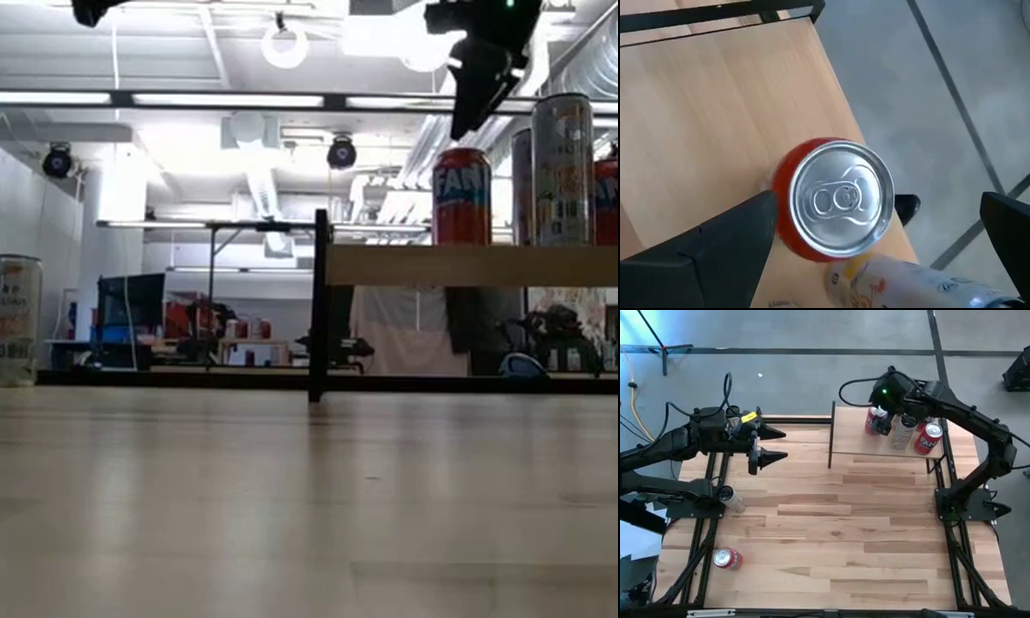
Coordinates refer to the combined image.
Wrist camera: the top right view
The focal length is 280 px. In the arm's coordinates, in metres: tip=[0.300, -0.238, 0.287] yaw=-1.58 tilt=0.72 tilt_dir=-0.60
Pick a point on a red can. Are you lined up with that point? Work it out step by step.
Red can: at (837, 199)
Where the gripper would land if lowered vertically: (859, 203)
Gap right in the picture ≈ -0.012 m
Gap up in the picture ≈ 0.002 m
Picture right, in the arm's axes = (cos(yaw), sin(yaw)) = (cos(-1.58), sin(-1.58)) = (-0.009, -1.000)
Picture up, in the arm's axes = (-sin(yaw), cos(yaw)) = (1.000, -0.009)
Move = gap right * picture right + gap up * picture up = -0.012 * (-0.009, -1.000) + 0.002 * (1.000, -0.009) = (0.002, 0.012) m
New position = tip + move = (0.300, -0.238) + (0.002, 0.012) = (0.302, -0.226) m
Length of the move = sqrt(0.002^2 + 0.012^2) = 0.012 m
Lined up (within 0.02 m)? 0.012 < 0.02, so yes
